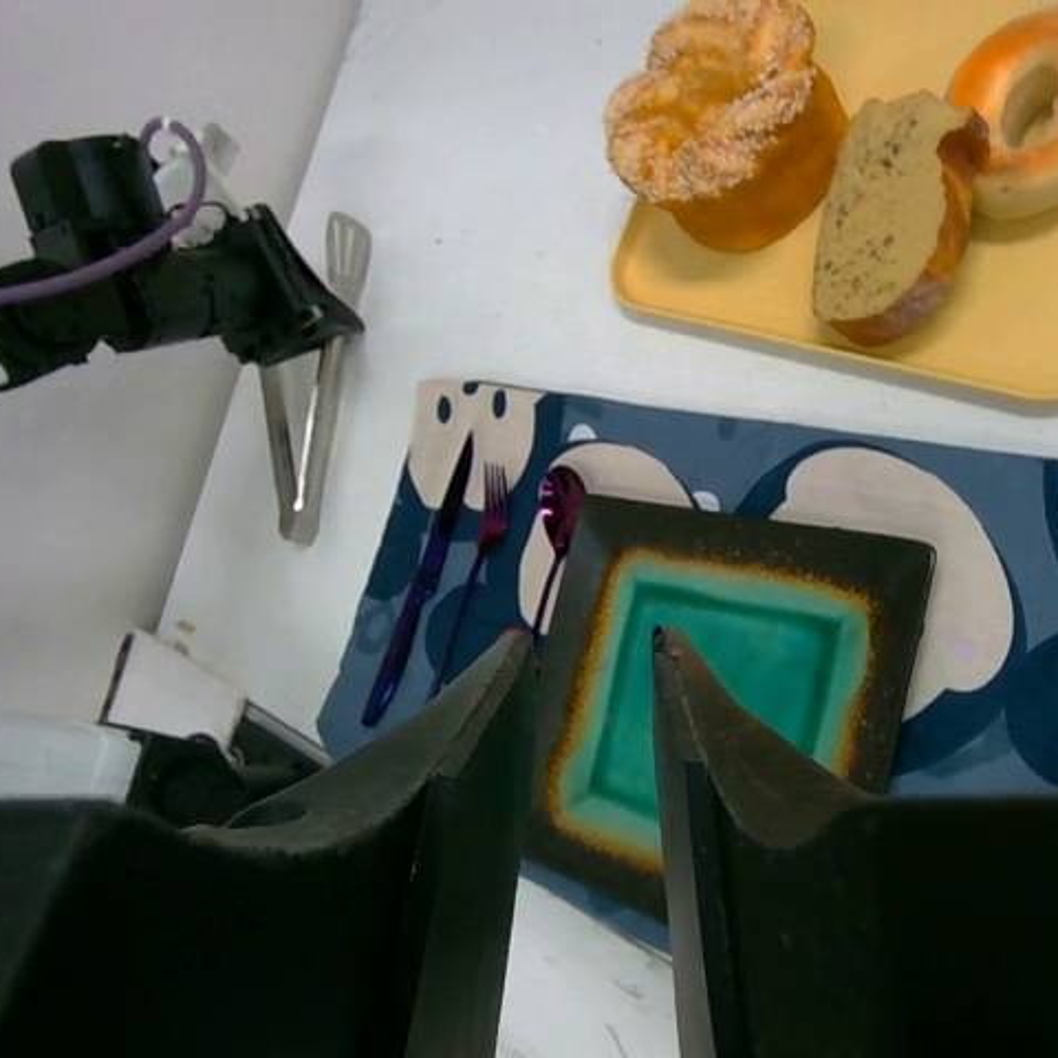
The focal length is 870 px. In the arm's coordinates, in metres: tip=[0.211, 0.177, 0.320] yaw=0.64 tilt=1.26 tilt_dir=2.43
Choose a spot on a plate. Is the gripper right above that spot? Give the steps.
Plate: pixel (803, 616)
Where the gripper would land: (994, 750)
Error right in the picture ≈ -0.079 m
Error up in the picture ≈ 0.069 m
Picture right, in the arm's axes = (cos(yaw), sin(yaw)) = (cos(0.64), sin(0.64)) = (0.802, 0.597)
Picture up, in the arm's axes = (-sin(yaw), cos(yaw)) = (-0.597, 0.802)
Move = error right × picture right + error up × picture up = -0.079 × (0.802, 0.597) + 0.069 × (-0.597, 0.802) = (-0.105, 0.008) m
Goal = tip + move = (0.211, 0.177) + (-0.105, 0.008) = (0.106, 0.185) m
Distance to move = √((-0.105)² + 0.008²) = 0.105 m
Lined up (within 0.02 m)? 0.105 ≥ 0.02, so no
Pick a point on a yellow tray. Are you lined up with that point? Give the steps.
Yellow tray: pixel (1043, 318)
Where the gripper would land: (994, 750)
Error right in the picture ≈ 0.051 m
Error up in the picture ≈ 0.193 m
Picture right, in the arm's axes = (cos(yaw), sin(yaw)) = (cos(0.64), sin(0.64)) = (0.802, 0.597)
Picture up, in the arm's axes = (-sin(yaw), cos(yaw)) = (-0.597, 0.802)
Move = error right × picture right + error up × picture up = 0.051 × (0.802, 0.597) + 0.193 × (-0.597, 0.802) = (-0.074, 0.185) m
Goal = tip + move = (0.211, 0.177) + (-0.074, 0.185) = (0.137, 0.362) m
Distance to move = √((-0.074)² + 0.185²) = 0.199 m
Lined up (within 0.02 m)? 0.199 ≥ 0.02, so no
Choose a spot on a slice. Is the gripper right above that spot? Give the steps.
Slice: pixel (895, 230)
Where the gripper would land: (994, 750)
Error right in the picture ≈ 0.002 m
Error up in the picture ≈ 0.233 m
Picture right, in the arm's axes = (cos(yaw), sin(yaw)) = (cos(0.64), sin(0.64)) = (0.802, 0.597)
Picture up, in the arm's axes = (-sin(yaw), cos(yaw)) = (-0.597, 0.802)
Move = error right × picture right + error up × picture up = 0.002 × (0.802, 0.597) + 0.233 × (-0.597, 0.802) = (-0.137, 0.188) m
Goal = tip + move = (0.211, 0.177) + (-0.137, 0.188) = (0.074, 0.365) m
Distance to move = √((-0.137)² + 0.188²) = 0.233 m
Lined up (within 0.02 m)? 0.233 ≥ 0.02, so no
